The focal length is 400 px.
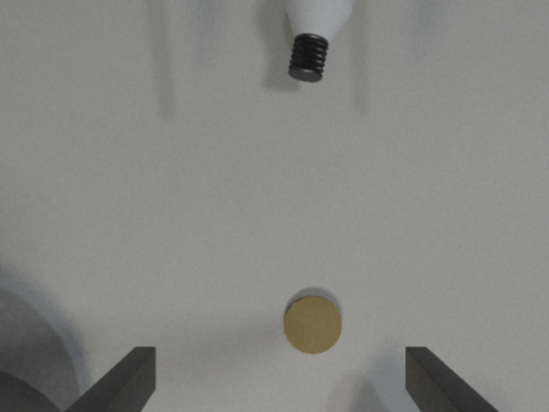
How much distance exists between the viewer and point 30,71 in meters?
0.17

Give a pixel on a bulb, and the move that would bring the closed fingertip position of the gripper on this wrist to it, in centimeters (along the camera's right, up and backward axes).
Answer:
(314,33), offset (1.3, 11.0, -3.3)

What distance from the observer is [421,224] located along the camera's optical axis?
0.558 ft

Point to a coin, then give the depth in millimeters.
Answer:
[312,324], 169 millimeters

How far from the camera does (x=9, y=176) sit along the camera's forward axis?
17.0 centimetres

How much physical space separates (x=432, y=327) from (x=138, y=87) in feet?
0.53

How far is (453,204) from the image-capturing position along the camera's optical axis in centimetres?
17.0

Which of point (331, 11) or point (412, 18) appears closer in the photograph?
point (331, 11)

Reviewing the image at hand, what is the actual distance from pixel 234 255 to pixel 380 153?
75 millimetres

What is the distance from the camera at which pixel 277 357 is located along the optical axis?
0.17 meters

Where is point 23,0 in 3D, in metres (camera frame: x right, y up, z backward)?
(-0.105, 0.086, -0.169)

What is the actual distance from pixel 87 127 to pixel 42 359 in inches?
3.96

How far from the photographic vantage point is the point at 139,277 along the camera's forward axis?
170 millimetres

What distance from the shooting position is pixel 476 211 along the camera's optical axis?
0.558 feet

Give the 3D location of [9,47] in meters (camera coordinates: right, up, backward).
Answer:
(-0.111, 0.066, -0.169)

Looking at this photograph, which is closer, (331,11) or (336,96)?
(331,11)

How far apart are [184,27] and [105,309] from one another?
12.4cm

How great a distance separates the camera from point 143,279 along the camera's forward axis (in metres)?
0.17
